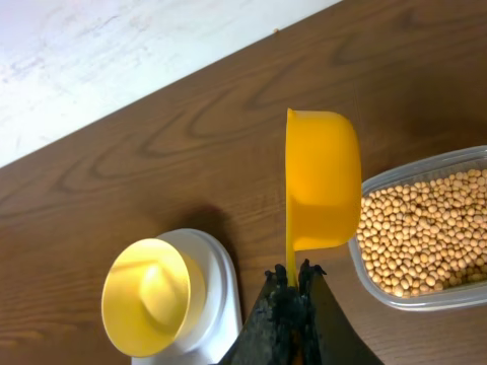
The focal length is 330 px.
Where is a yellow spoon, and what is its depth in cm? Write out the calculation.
Location: (323, 153)
Opposite edges: (286, 197), (360, 197)
Span in pixels = 360 - 286 = 74 px
Physical span ~ 2.5 cm
Depth = focal length * physical span / span in pixels = 330 * 2.5 / 74 = 11.1 cm
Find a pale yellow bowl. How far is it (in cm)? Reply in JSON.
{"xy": [153, 287], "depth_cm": 39.0}
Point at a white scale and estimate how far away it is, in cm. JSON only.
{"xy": [210, 339], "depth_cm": 36.4}
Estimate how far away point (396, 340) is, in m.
0.318
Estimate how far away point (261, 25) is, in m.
0.478
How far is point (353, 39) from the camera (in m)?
0.436
